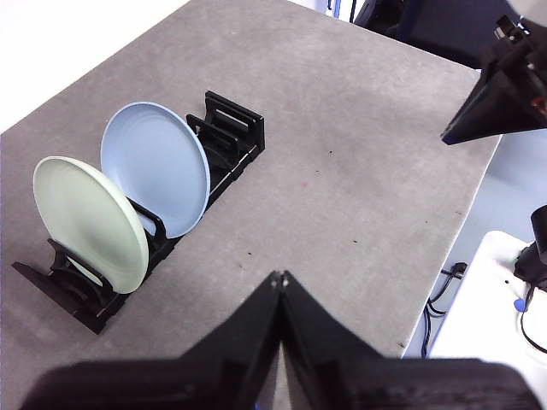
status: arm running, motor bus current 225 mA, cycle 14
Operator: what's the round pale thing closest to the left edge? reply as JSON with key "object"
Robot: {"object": "light green plate"}
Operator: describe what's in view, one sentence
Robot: A pale green plate and a light blue plate stand in a black rack on a grey-brown table, with black gripper parts at the bottom and upper right and some cables on the right.
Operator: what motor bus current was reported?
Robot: 225 mA
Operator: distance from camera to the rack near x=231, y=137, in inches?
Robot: approximately 24.6 in
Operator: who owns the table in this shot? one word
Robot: Unknown
